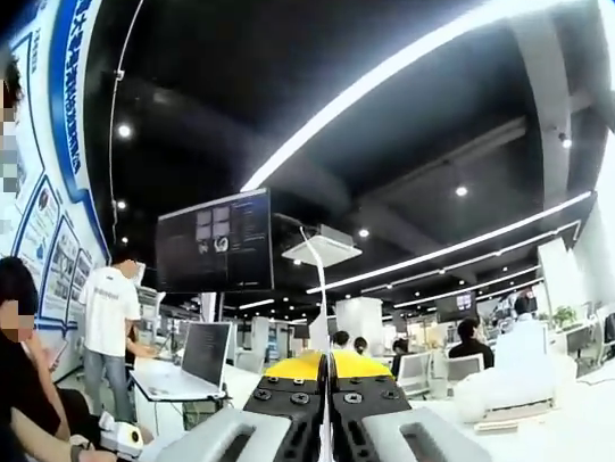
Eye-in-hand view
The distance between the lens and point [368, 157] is 258 centimeters.
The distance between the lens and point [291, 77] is 185 centimeters.
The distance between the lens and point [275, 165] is 212 centimeters.
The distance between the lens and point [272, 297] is 520 centimeters.
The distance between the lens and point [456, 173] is 251 centimeters.
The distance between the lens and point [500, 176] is 237 centimeters.
